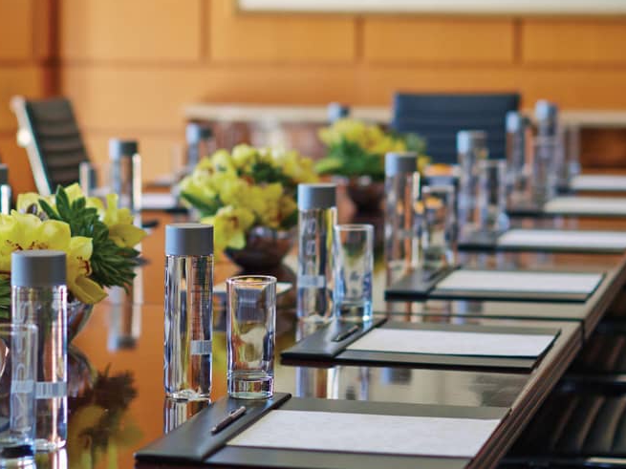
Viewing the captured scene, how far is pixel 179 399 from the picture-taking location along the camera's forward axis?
2.31 m

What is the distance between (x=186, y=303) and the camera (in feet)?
7.73

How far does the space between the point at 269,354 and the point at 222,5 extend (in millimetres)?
5820

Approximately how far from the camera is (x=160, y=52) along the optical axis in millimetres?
8039

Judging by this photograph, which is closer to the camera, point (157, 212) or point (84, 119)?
point (157, 212)

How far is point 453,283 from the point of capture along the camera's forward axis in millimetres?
3582

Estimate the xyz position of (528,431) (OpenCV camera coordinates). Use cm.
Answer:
(44, 40, 336)

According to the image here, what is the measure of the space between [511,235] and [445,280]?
2.89ft

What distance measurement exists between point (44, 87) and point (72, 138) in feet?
6.70

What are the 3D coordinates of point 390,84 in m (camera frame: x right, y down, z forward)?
(0.37, -0.73, 7.90)

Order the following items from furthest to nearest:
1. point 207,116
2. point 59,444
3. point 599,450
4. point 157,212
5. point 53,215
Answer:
point 207,116 > point 157,212 > point 599,450 > point 53,215 > point 59,444

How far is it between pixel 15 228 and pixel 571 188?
12.0ft

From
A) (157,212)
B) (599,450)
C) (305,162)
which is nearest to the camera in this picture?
(599,450)

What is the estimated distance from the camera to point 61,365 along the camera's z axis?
2011mm

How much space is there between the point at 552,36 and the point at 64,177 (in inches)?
112

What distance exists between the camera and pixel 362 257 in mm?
3036

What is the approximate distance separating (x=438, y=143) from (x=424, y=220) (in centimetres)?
269

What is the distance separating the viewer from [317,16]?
25.9 feet

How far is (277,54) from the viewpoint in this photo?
26.2 feet

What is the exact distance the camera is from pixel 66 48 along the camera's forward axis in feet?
26.7

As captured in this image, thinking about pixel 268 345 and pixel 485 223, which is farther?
pixel 485 223

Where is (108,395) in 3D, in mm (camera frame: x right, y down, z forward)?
(-296, 234, 2337)

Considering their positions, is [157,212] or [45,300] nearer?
[45,300]
